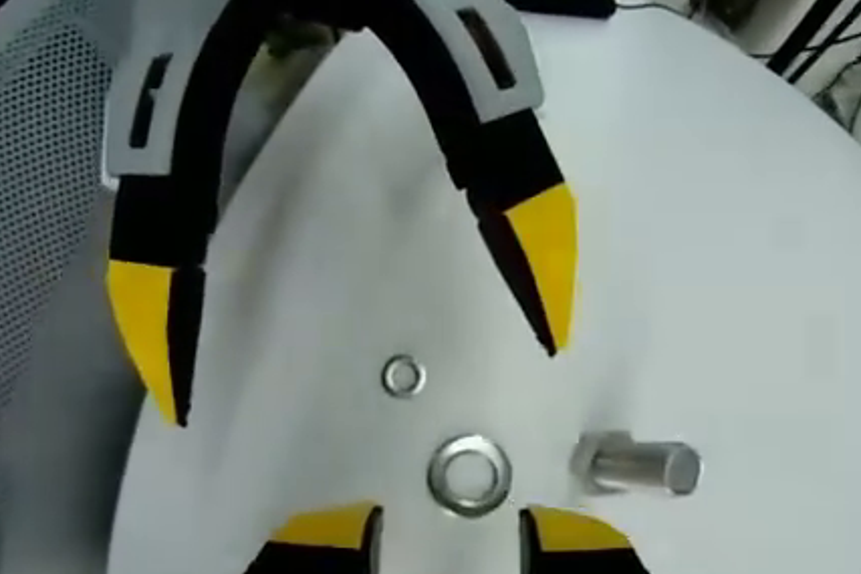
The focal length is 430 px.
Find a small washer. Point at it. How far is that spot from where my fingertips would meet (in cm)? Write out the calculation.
Where the fingertips would meet: at (444, 519), depth ≈ 12.5 cm
Small washer: at (468, 506), depth ≈ 17.1 cm
Forward = object depth − fingertip depth = 17.1 − 12.5 = 4.6 cm
Right of the fingertips ≈ 1.2 cm
Down from the fingertips ≈ 1.6 cm
Distance = √(forward² + right² + down²) = √(4.6² + 1.2² + 1.6²) = 5.0 cm
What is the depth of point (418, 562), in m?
0.165
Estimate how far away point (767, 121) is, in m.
0.250
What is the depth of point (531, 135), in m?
0.101
